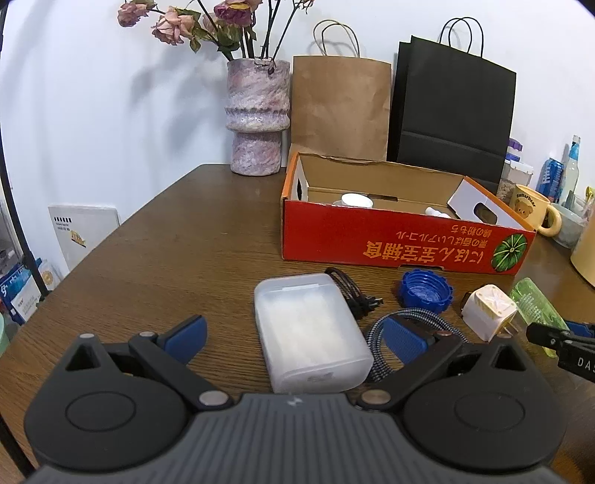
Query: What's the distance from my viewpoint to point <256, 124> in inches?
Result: 19.1 in
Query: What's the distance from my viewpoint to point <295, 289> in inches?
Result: 7.9 in
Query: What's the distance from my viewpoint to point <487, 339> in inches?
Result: 7.9 in
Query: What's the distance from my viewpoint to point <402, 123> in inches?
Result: 18.3 in
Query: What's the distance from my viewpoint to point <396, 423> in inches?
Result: 2.0 in
